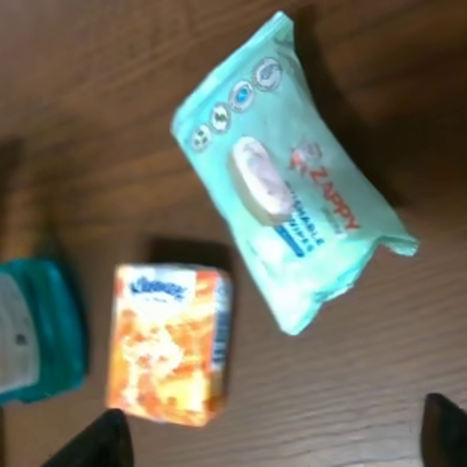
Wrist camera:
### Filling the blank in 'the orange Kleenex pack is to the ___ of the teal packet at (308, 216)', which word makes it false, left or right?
Right.

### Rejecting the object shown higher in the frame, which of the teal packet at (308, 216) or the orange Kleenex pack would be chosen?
The orange Kleenex pack.

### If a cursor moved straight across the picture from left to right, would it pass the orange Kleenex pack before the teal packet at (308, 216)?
Yes.

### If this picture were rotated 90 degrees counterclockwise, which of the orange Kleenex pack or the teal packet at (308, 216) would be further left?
The teal packet.

